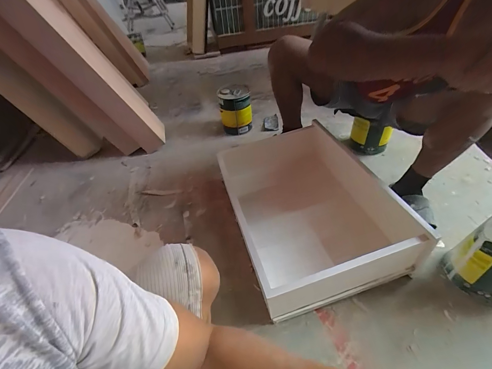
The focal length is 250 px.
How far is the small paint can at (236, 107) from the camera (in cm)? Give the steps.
Opposite edges: (232, 85), (237, 135)
Real span ~ 25.6 cm
Apparent span = sqrt((237 - 232)**2 + (135 - 85)**2) = 50 px
Depth = focal length * real span / apparent span = 250 * 25.6 / 50 = 128.0 cm
